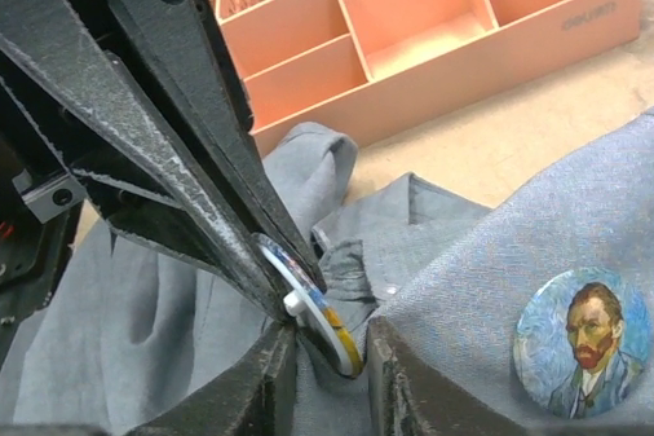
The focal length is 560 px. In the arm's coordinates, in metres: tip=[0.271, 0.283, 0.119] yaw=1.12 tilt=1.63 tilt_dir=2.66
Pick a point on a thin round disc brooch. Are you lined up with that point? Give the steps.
Thin round disc brooch: at (583, 324)
Where the gripper would land if it went straight down: (331, 325)
Error right in the picture ≈ 0.067 m
Error up in the picture ≈ 0.024 m
Picture right, in the arm's axes = (cos(yaw), sin(yaw)) = (cos(1.12), sin(1.12)) = (0.436, 0.900)
Picture up, in the arm's axes = (-sin(yaw), cos(yaw)) = (-0.900, 0.436)
Move = error right · picture right + error up · picture up = 0.067 · (0.436, 0.900) + 0.024 · (-0.900, 0.436) = (0.008, 0.071) m
Goal = tip + move = (0.271, 0.283) + (0.008, 0.071) = (0.279, 0.354) m
Length of the move = √(0.008² + 0.071²) = 0.071 m
Lined up (within 0.02 m)? 0.071 ≥ 0.02, so no
